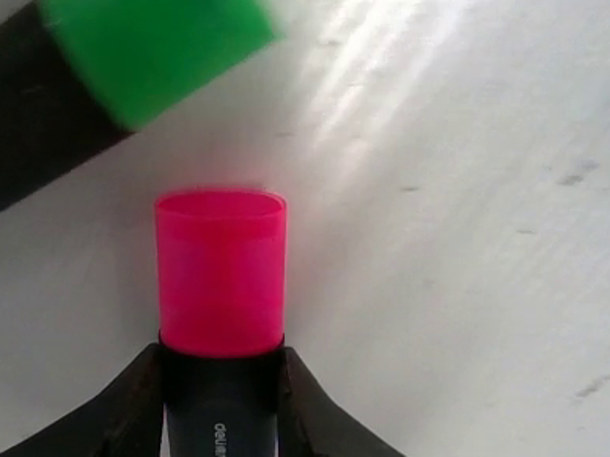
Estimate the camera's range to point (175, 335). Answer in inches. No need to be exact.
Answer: 5
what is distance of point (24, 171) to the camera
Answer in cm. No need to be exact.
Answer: 11
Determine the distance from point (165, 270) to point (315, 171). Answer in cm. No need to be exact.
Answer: 4
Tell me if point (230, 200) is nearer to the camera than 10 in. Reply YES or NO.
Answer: YES
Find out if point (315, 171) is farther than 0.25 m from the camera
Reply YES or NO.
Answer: NO
